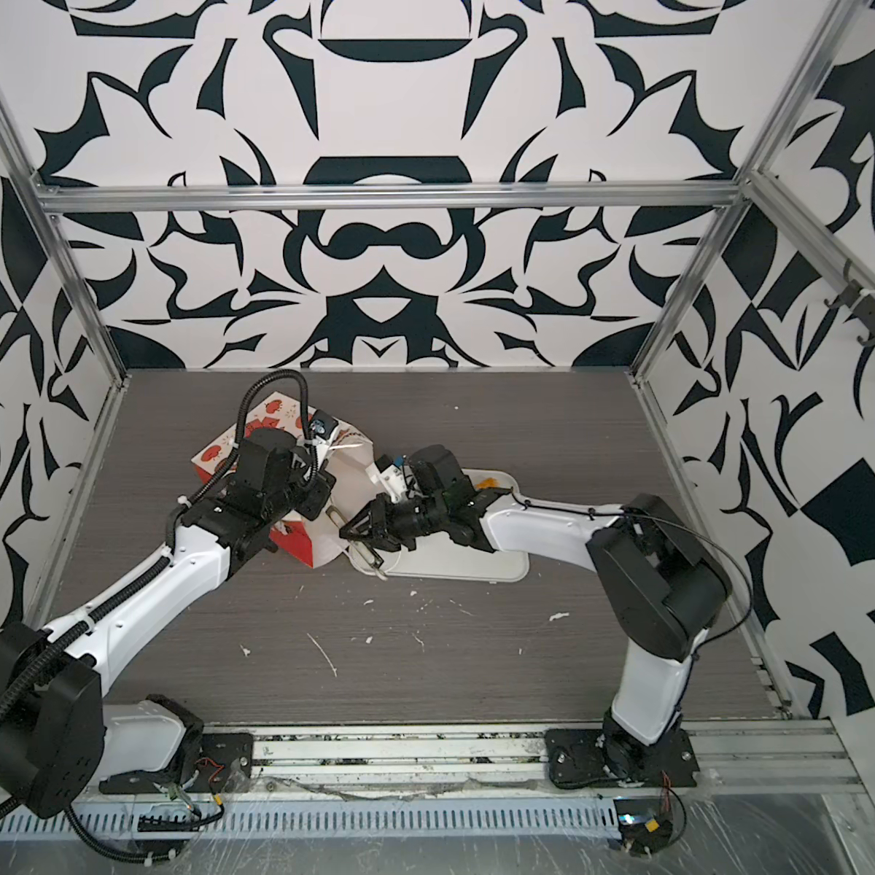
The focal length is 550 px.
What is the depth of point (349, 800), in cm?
72.4
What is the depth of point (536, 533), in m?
0.620
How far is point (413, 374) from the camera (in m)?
1.260
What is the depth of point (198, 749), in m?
0.682
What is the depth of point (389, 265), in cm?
108.1
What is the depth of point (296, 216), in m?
1.005
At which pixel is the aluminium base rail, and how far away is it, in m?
(802, 760), 0.767 m
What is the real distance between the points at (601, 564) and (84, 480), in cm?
97.8
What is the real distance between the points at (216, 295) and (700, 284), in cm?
95.2
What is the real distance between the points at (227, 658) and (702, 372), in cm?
100.5
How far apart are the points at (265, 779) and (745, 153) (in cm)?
121.4
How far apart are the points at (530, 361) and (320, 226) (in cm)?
57.0
